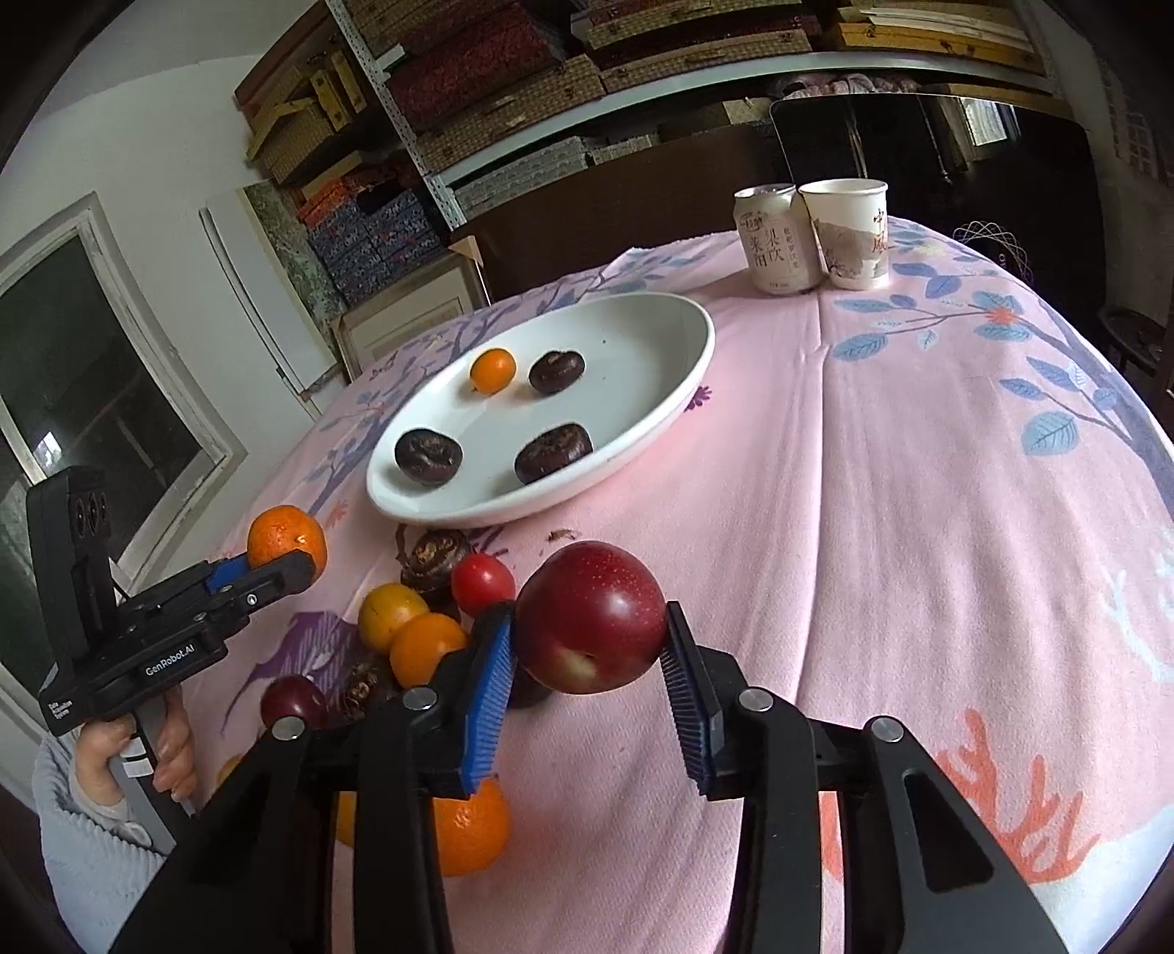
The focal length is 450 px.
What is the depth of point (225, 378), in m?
1.041
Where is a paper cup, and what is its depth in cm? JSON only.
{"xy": [850, 216], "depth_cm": 23.9}
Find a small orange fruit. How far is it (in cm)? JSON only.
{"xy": [470, 829], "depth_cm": 10.5}
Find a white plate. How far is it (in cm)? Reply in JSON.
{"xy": [646, 346], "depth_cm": 32.0}
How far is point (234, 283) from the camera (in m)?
1.009
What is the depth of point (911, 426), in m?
0.172
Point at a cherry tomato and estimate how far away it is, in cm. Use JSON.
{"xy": [483, 581], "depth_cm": 18.8}
